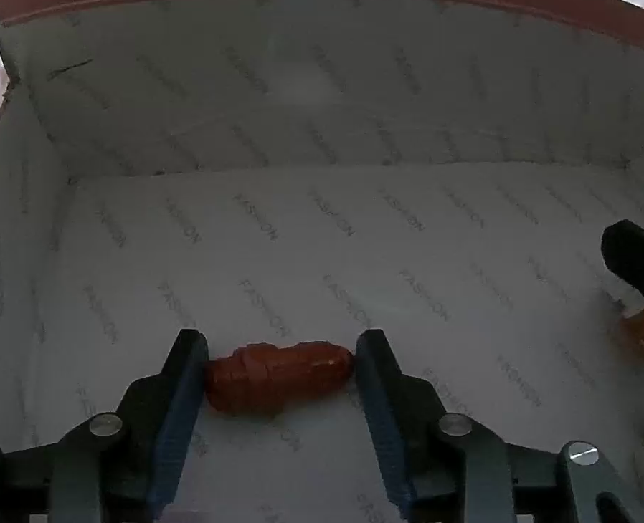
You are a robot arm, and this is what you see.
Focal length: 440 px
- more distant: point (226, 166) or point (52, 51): point (226, 166)
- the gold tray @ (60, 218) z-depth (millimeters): no gold tray in this image
